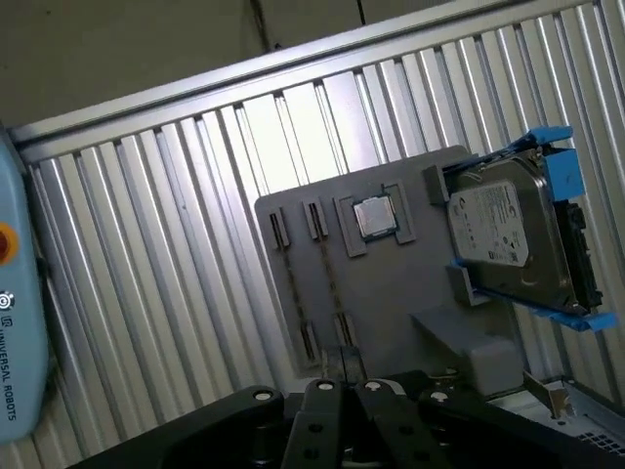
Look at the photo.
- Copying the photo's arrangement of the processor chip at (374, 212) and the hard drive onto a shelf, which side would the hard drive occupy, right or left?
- right
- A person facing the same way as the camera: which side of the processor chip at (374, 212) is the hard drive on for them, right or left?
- right
